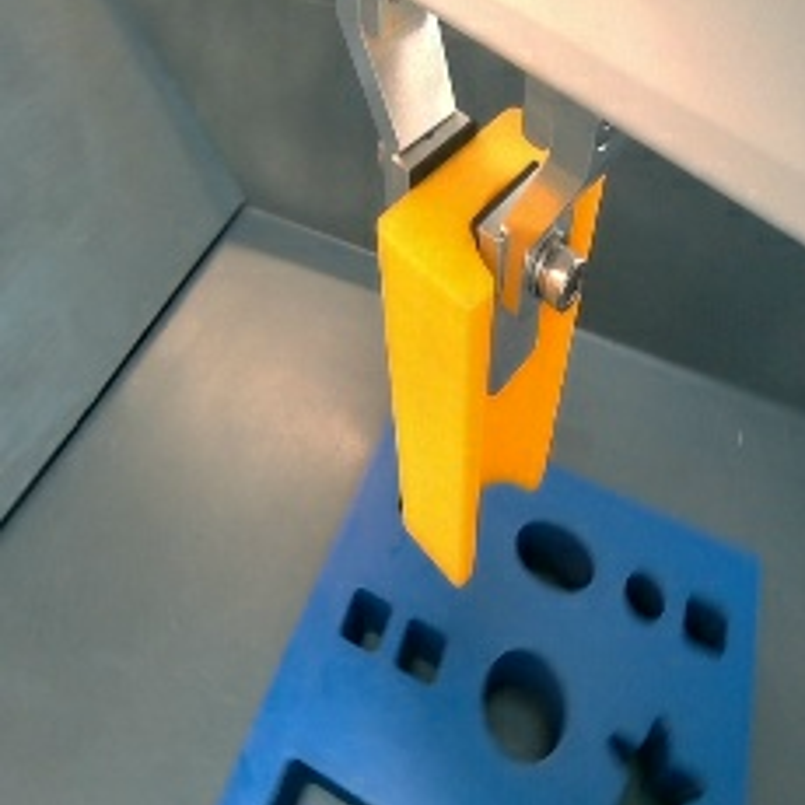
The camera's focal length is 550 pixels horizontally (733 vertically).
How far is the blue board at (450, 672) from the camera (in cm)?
28.2
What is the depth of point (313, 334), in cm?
45.3
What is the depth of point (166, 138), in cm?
48.0
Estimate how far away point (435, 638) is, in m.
0.30
